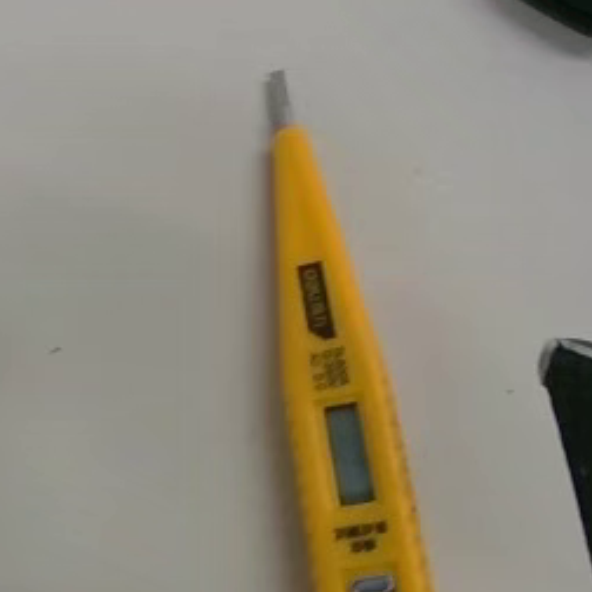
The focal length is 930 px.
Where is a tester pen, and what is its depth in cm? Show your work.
Pixel: (353, 468)
Edges: (289, 419), (390, 399)
Size in pixels = √((390 - 289)² + (419 - 399)²) = 103 px
Physical size ≈ 1.6 cm
Depth = focal length · physical size / size in pixels = 930 · 1.6 / 103 = 14.4 cm
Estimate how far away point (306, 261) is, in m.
0.156
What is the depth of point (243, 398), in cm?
14.8
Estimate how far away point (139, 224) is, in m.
0.160
